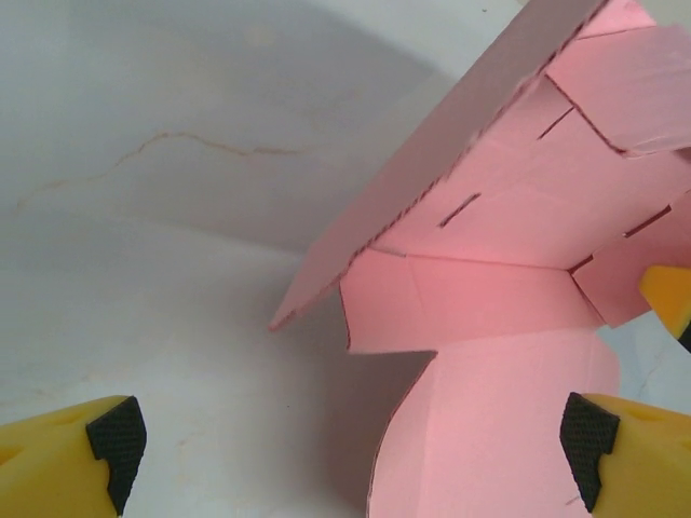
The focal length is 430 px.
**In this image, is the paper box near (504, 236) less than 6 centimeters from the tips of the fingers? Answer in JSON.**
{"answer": false}

